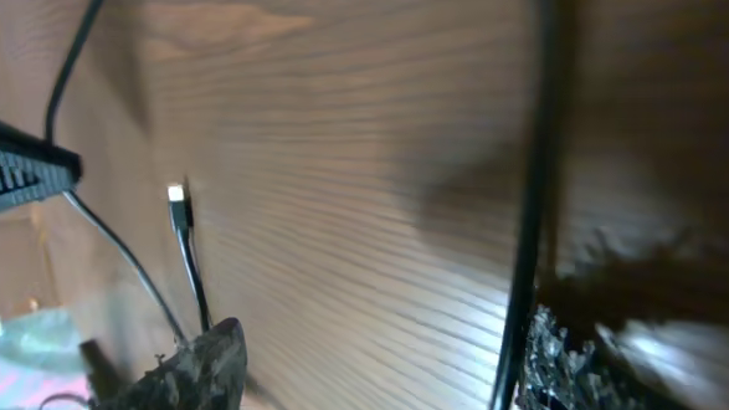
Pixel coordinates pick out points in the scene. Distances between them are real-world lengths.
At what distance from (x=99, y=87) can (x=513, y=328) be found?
0.342 m

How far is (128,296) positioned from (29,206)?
2.172ft

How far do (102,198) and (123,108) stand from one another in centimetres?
14.3

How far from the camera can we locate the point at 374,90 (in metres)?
0.115

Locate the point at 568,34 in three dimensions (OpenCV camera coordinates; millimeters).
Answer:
(39, -33, 77)

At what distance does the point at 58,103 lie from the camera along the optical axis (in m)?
0.438

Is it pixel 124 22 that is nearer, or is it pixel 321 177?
pixel 321 177

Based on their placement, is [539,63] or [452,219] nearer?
[539,63]

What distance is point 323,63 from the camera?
0.127 metres

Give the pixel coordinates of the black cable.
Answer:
(532, 236)

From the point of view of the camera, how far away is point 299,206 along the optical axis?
0.153 m

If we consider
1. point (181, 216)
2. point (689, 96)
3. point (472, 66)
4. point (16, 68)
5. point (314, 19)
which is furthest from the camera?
point (16, 68)

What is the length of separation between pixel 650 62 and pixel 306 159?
0.103 meters

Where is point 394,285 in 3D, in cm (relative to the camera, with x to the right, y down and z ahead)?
(0.9, 2.5, 12.5)

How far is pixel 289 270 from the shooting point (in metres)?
0.167

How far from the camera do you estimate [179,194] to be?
0.235 m

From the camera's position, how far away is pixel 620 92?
72 mm

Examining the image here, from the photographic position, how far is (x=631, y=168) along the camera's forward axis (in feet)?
0.241
